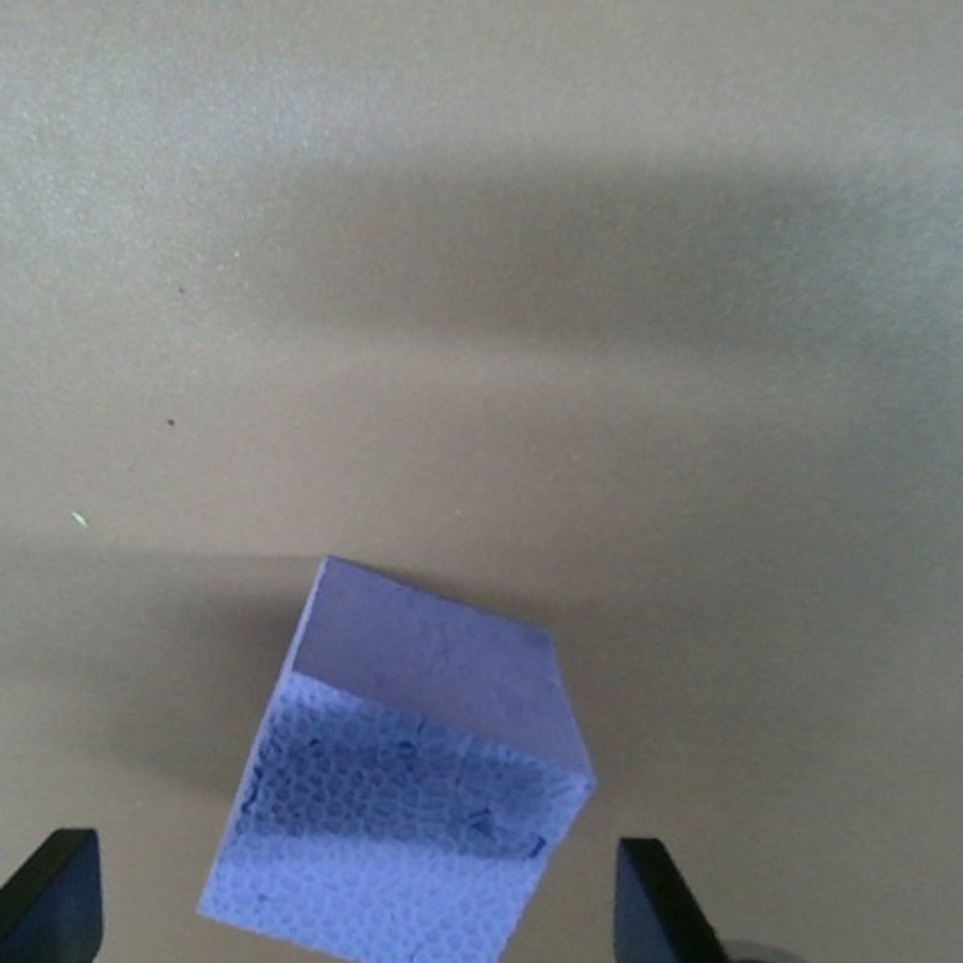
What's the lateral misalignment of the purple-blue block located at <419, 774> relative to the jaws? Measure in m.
right: 0.011 meters
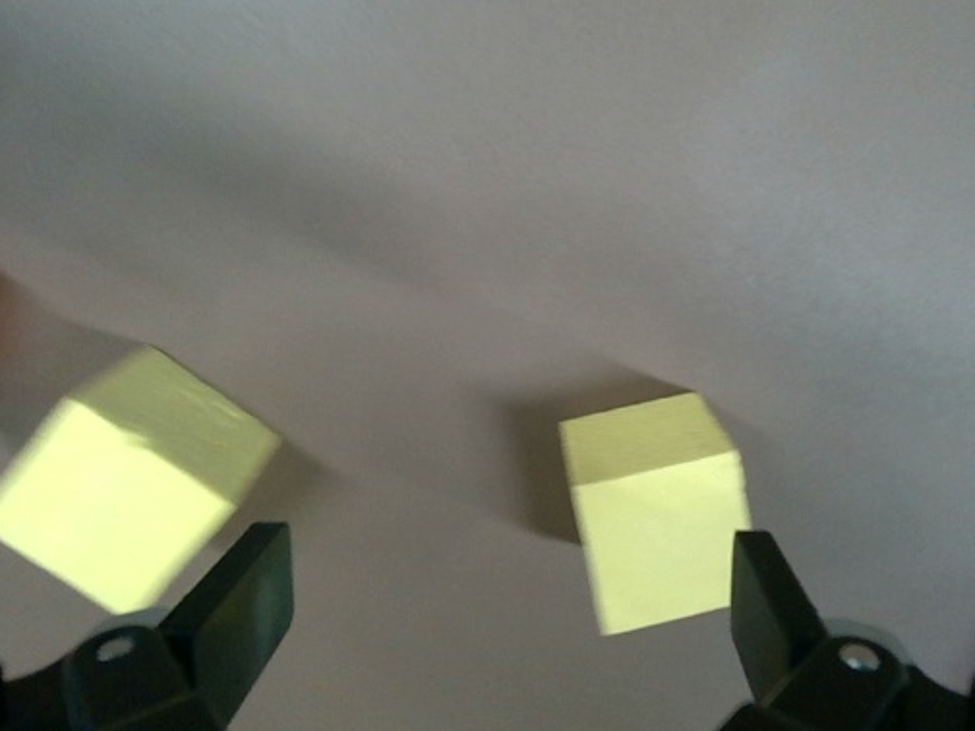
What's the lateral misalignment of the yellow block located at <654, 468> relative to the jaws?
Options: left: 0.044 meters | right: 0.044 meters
right: 0.044 meters
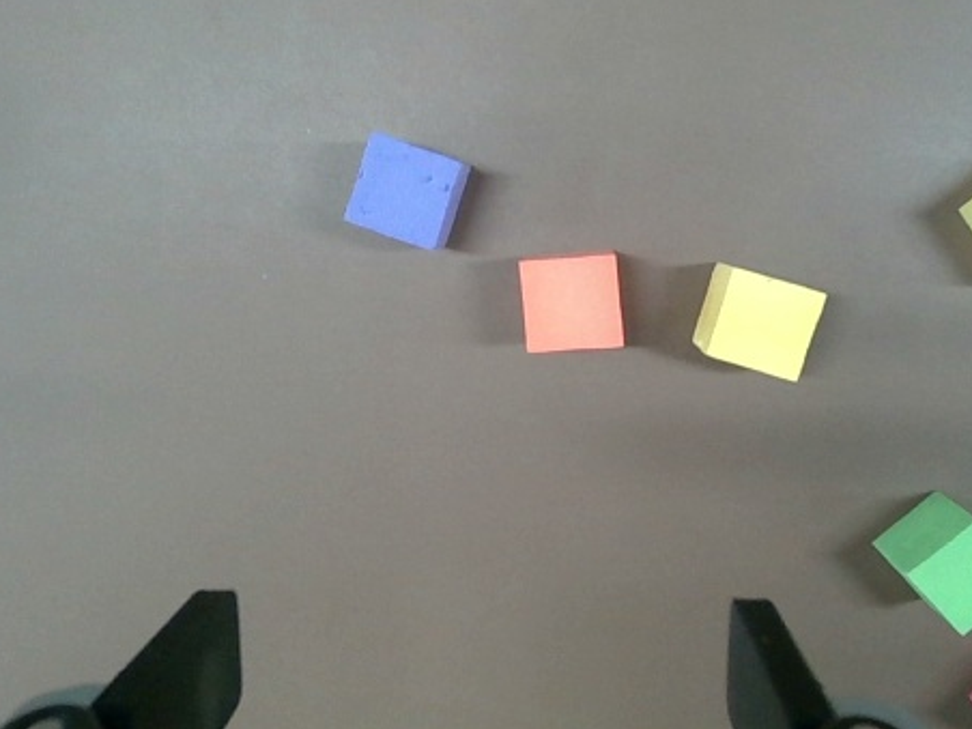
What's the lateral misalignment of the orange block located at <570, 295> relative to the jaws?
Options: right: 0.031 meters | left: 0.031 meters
right: 0.031 meters
